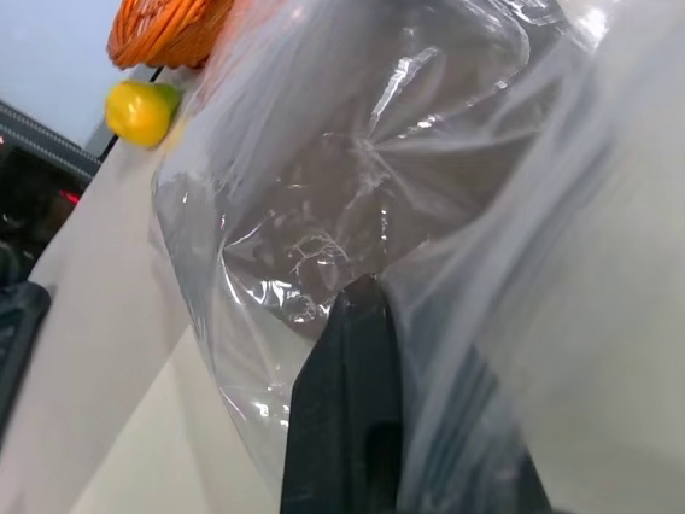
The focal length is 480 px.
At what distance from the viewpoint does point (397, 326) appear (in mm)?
83

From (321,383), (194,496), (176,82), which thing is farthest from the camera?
(176,82)

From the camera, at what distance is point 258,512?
0.557 feet

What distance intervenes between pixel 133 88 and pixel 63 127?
332 mm

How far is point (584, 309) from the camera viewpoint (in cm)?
15.0

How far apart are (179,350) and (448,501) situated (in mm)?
230

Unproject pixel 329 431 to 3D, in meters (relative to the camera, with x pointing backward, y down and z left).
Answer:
(-0.066, 0.024, 0.002)

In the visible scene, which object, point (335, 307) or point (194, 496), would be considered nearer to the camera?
point (335, 307)

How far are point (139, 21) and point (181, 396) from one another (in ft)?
1.41

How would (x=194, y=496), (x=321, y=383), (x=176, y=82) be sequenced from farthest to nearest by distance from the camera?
(x=176, y=82) → (x=194, y=496) → (x=321, y=383)

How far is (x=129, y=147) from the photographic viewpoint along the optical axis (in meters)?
0.51

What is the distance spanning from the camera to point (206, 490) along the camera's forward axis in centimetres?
20.8

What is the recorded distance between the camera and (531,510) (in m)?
0.07

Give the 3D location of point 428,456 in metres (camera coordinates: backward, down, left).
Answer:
(-0.075, 0.032, -0.014)

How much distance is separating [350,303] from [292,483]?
3.3cm

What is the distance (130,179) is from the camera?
0.47m

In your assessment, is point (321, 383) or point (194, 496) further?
point (194, 496)

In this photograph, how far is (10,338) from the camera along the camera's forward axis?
1.432ft

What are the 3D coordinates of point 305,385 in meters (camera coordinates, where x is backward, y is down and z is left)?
(-0.073, 0.020, 0.006)

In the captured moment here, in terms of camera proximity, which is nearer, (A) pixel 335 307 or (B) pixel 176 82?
(A) pixel 335 307

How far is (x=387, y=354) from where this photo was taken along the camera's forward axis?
7.5 centimetres

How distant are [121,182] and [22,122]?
0.30m
